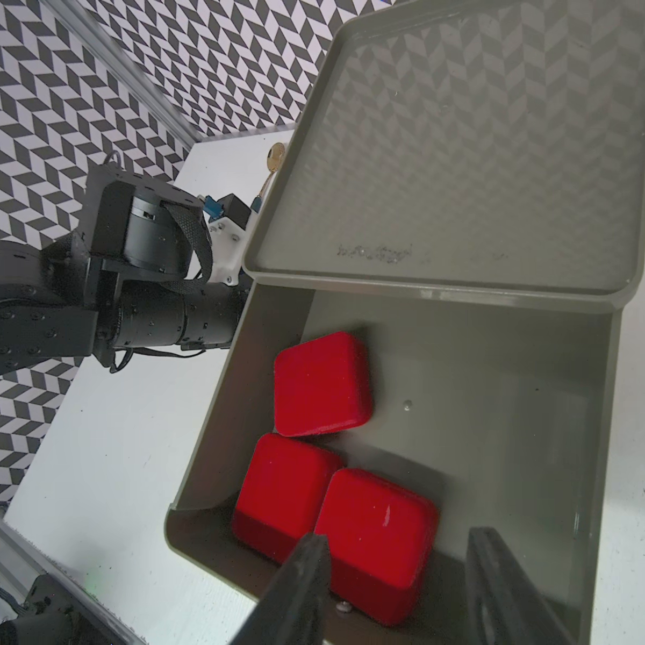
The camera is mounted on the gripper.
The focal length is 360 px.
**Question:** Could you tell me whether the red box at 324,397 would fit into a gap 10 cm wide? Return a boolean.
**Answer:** true

